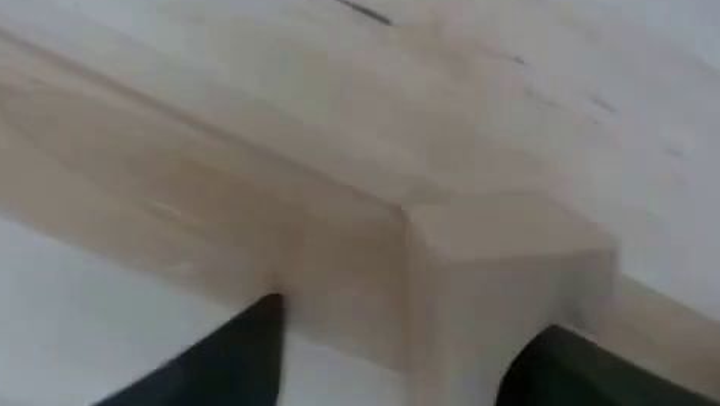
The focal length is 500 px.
Which is closest to the camera between the pale wood block near (498, 308) and point (639, 288)? The pale wood block near (498, 308)
Camera-to-point (109, 259) range? 4.1 in
How far apart are the pale wood block near (498, 308) and point (498, 161) in real space, point to point? 1.5 in
Using depth, how far is point (290, 146) from point (533, 369)? 2.4 in
2.3 in — is point (498, 161) closer than that to the camera? True or false? False
Compute the depth of point (118, 180) in camera coordinates. 3.9 in
